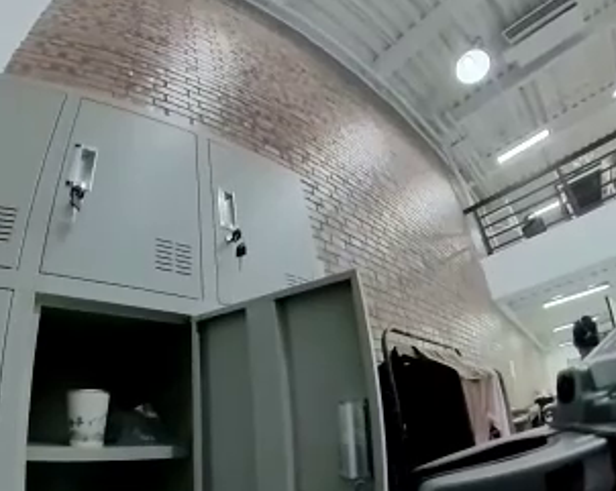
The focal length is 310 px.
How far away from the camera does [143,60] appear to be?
1.456 metres

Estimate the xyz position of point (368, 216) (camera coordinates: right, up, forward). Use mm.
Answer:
(407, 196, 2282)

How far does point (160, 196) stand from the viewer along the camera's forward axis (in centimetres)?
53.7

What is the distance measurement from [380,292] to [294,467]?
5.505ft

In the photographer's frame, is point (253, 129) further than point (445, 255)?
No

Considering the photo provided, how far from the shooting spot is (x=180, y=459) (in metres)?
0.374

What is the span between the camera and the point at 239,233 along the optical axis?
23.30 inches

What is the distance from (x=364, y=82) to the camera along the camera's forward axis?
4657mm

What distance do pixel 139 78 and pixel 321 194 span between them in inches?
44.96

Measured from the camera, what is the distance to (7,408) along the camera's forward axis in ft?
0.656

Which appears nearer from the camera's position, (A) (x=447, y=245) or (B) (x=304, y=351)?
(B) (x=304, y=351)

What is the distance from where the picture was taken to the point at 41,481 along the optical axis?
345 millimetres

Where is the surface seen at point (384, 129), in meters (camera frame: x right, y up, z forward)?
(0.922, 1.357, 3.915)

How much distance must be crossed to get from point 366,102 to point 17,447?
4.402m

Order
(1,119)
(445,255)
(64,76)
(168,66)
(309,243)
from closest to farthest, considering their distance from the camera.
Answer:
(1,119) → (309,243) → (64,76) → (168,66) → (445,255)

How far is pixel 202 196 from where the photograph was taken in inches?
24.32

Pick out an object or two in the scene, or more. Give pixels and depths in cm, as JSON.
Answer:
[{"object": "cup", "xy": [88, 414], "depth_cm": 31.6}]

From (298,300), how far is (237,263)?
0.693ft
